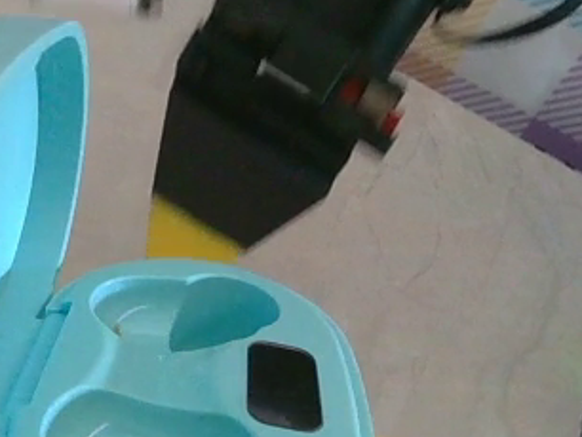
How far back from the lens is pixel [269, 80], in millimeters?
Estimated at 220 millimeters.

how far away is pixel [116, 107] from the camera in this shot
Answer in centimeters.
Around 49.2 centimeters.

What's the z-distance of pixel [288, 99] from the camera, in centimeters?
Close to 22.5 centimeters.

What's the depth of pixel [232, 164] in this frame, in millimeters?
That's 232 millimeters.

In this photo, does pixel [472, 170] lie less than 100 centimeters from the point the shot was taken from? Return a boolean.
True

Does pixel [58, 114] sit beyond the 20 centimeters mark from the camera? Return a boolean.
False

